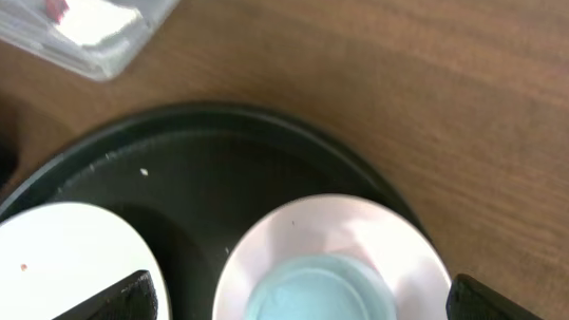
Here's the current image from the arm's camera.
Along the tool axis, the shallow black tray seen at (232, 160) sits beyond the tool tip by 17.0 cm.
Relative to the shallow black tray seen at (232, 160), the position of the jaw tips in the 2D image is lower.
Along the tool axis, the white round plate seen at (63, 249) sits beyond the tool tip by 13.4 cm.
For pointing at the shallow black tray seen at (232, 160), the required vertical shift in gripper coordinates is down.
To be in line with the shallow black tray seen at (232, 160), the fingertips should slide 5.0 cm to the left.
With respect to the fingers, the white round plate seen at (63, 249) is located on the left.
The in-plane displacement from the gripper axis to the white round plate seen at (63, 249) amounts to 17.8 cm to the left and 9.5 cm down.
